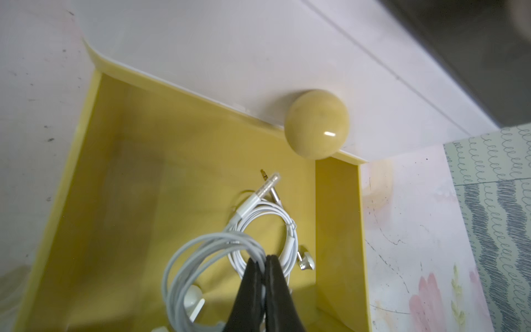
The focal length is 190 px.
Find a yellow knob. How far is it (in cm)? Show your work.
Pixel: (316, 123)
Edge pixels: (291, 106), (342, 144)
Span in the image = √((342 - 291)² + (144 - 106)²) = 64 px
True span ≈ 2.7 cm
Depth = focal length · true span / span in the image = 190 · 2.7 / 64 = 8.0 cm
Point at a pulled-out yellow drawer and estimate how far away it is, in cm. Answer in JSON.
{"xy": [168, 157], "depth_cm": 14.4}
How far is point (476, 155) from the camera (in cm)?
47.5
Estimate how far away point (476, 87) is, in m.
0.069
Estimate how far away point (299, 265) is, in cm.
18.7
